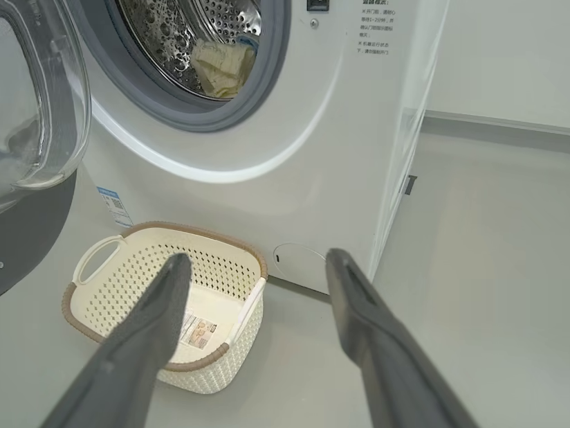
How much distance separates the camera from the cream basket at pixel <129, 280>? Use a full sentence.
The cream basket at pixel <129, 280> lies at roughly 23.8 inches from the camera.
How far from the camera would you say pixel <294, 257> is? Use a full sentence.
In this image, the depth of pixel <294, 257> is roughly 22.5 inches.
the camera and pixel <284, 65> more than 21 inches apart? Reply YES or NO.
NO
